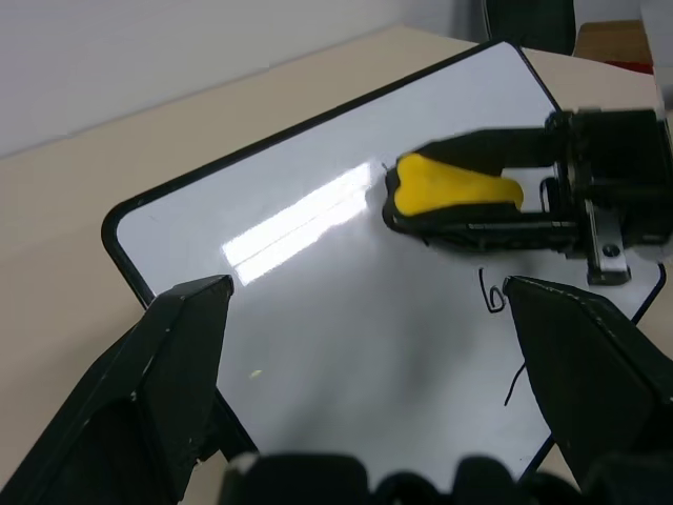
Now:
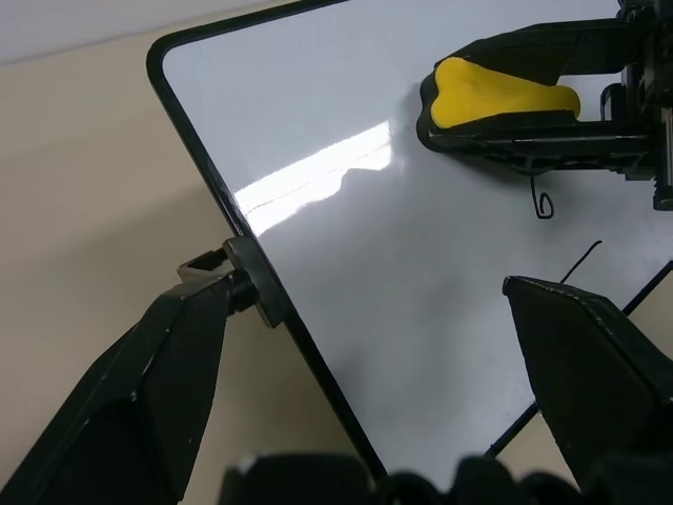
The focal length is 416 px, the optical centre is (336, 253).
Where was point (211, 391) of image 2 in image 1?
on the gripper
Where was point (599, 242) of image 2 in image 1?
hidden
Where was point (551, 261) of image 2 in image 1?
[509, 357]
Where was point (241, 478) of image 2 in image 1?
on the gripper
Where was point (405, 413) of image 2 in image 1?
out of view
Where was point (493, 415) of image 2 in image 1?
out of view
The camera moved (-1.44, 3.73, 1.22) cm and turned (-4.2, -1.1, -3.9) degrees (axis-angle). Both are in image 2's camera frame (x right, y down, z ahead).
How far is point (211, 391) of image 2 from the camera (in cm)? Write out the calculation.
Match in image 1: it moves with the camera, so can't triangulate
Depth ≈ 8.9 cm
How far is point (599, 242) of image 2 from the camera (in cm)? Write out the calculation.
Match in image 1: hidden, so can't triangulate
Depth ≈ 20.1 cm
